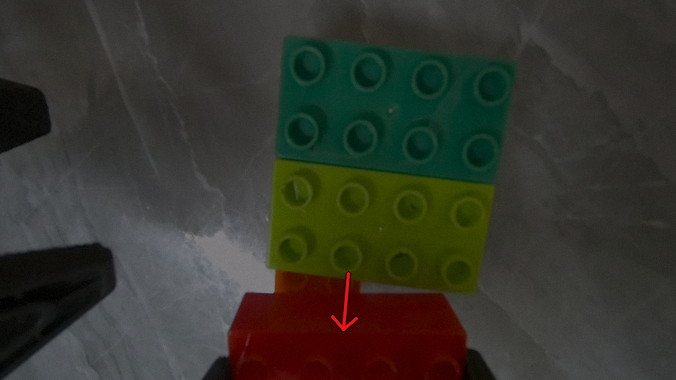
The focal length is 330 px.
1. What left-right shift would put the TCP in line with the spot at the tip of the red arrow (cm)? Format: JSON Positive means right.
{"right_cm": 0.5}
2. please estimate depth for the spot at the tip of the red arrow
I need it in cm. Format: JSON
{"result_cm": 8.6}
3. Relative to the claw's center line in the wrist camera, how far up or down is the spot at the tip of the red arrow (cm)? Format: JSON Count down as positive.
{"down_cm": -1.9}
